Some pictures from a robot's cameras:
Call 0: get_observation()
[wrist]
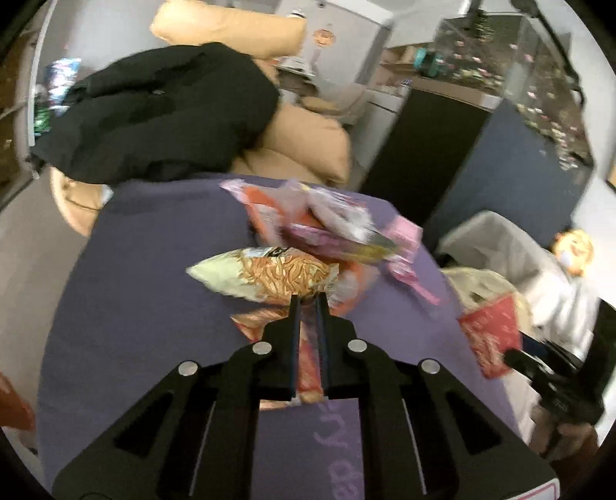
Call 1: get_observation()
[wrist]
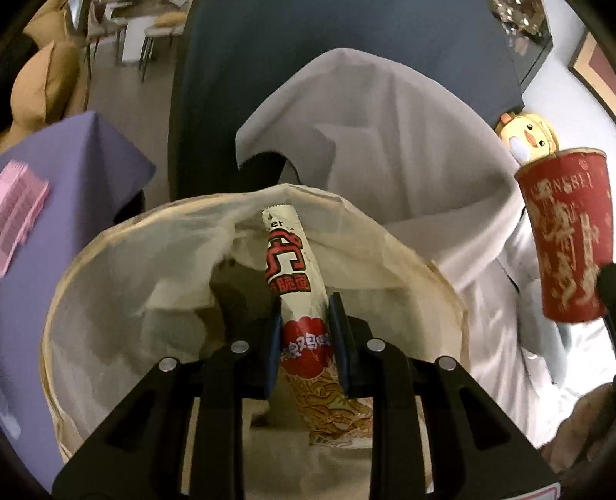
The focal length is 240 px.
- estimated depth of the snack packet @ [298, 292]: 11.3 cm
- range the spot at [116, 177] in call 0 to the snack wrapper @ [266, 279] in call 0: 32.3 cm
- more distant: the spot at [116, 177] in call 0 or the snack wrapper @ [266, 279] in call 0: the spot at [116, 177] in call 0
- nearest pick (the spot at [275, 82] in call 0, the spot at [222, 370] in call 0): the spot at [222, 370] in call 0
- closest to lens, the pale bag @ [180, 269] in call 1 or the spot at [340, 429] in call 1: the spot at [340, 429] in call 1
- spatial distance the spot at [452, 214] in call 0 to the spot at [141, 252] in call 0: 64.1 cm
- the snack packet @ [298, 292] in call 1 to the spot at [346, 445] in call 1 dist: 9.4 cm
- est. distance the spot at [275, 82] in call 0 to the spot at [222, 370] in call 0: 97.3 cm
